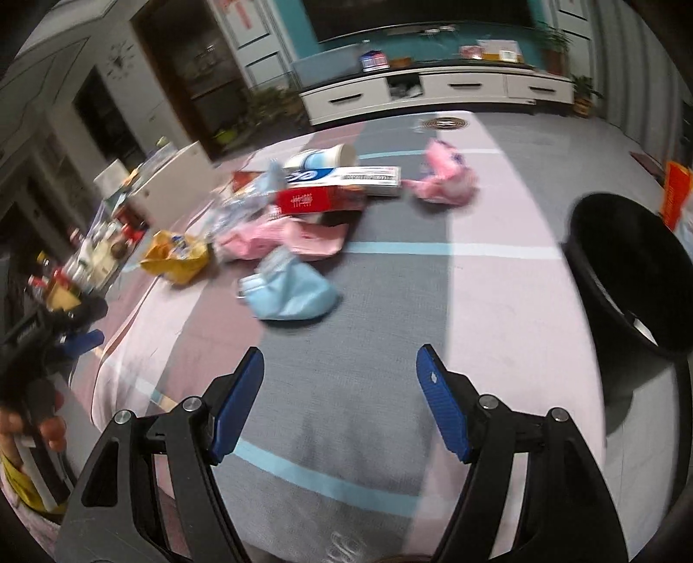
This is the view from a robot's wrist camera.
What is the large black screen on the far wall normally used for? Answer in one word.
Watching
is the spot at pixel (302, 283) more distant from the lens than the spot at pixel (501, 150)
No.
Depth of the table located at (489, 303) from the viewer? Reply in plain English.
The depth of the table located at (489, 303) is 19 cm.
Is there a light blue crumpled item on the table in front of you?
Yes, there is.
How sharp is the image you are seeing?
Somewhat soft and blurry
